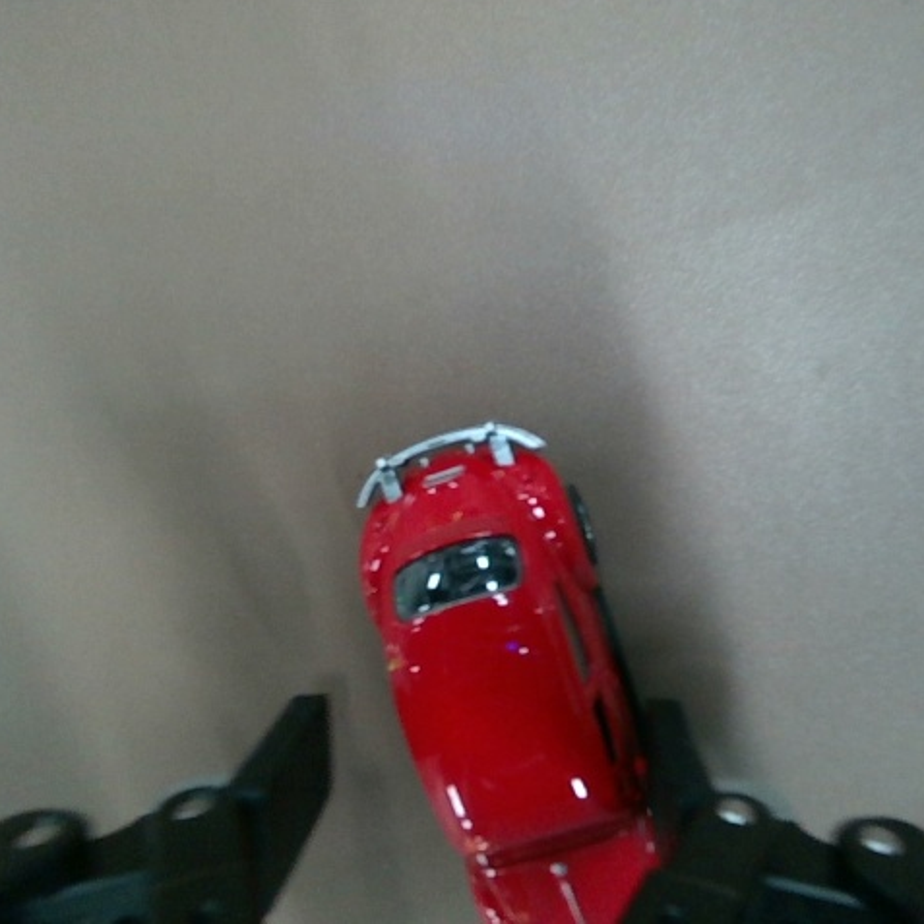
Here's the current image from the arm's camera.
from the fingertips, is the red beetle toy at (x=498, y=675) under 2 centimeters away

No.

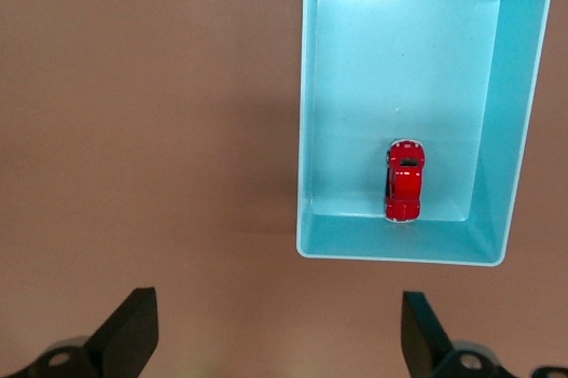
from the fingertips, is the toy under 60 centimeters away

Yes.

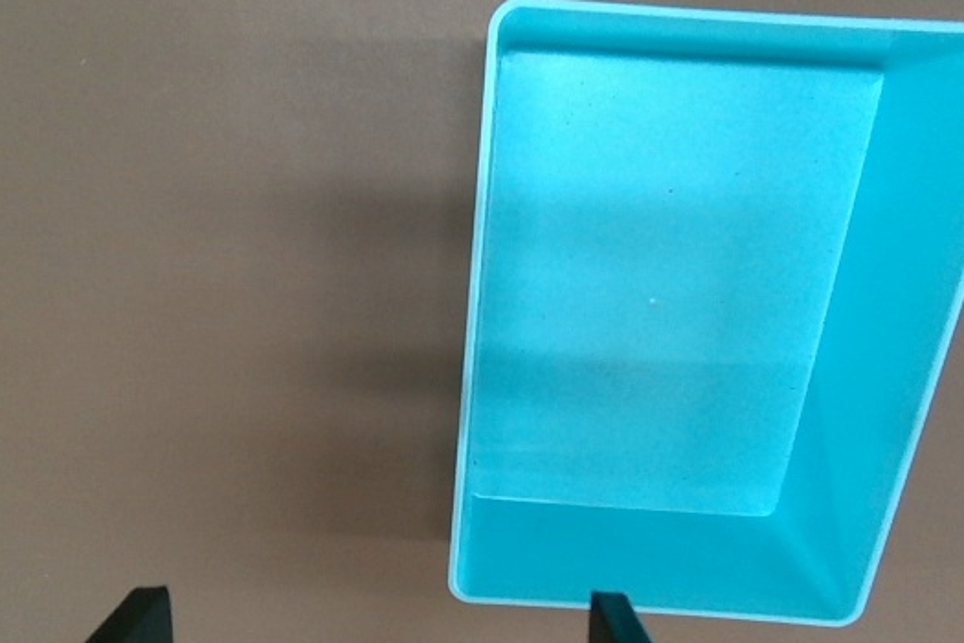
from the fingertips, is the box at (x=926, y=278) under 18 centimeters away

No.

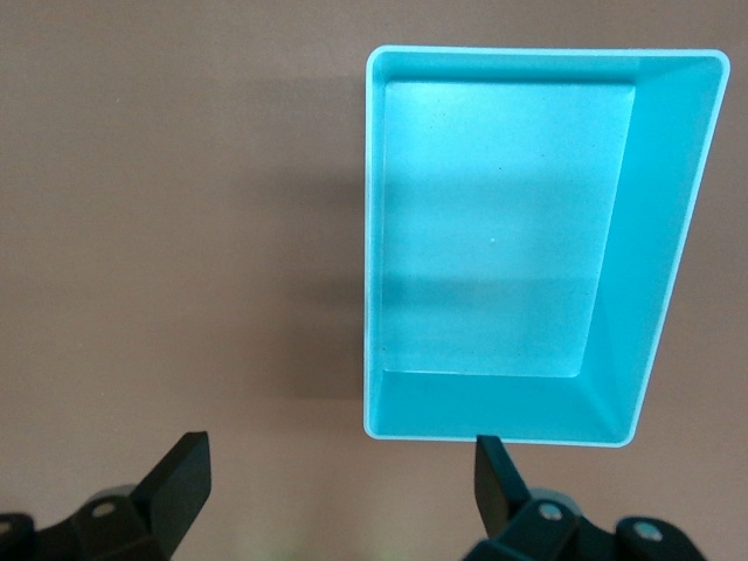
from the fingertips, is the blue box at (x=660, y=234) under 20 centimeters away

No.

